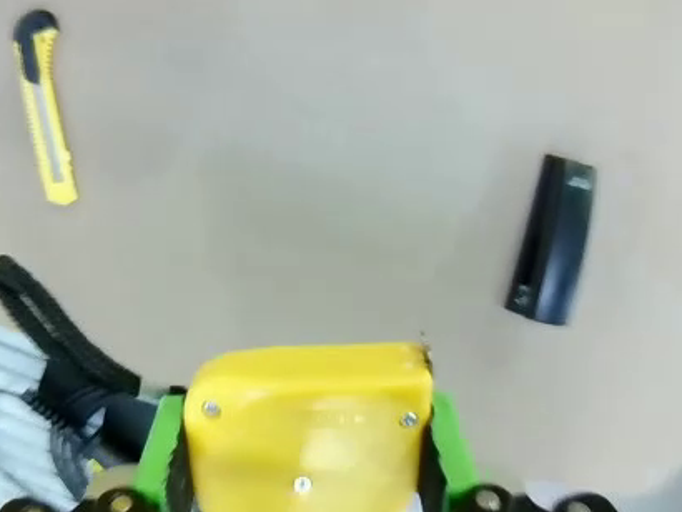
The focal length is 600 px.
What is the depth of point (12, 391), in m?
0.622
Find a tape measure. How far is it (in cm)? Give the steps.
Location: (305, 434)
Edges: (189, 453), (419, 446)
Apparent size = √((419 − 189)² + (453 − 446)²) = 230 px
Actual size ≈ 5.1 cm
Distance = focal length × actual size / apparent size = 600 × 5.1 / 230 = 13.3 cm
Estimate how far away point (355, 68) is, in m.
0.399
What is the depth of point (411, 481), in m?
0.129
